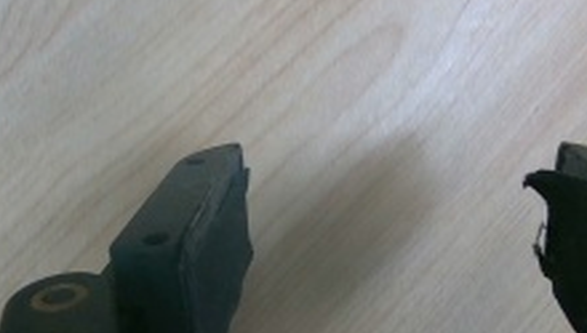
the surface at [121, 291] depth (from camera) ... 7.6 cm
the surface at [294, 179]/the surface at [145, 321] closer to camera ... the surface at [145, 321]
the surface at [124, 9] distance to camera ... 11.8 cm
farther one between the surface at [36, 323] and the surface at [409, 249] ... the surface at [409, 249]
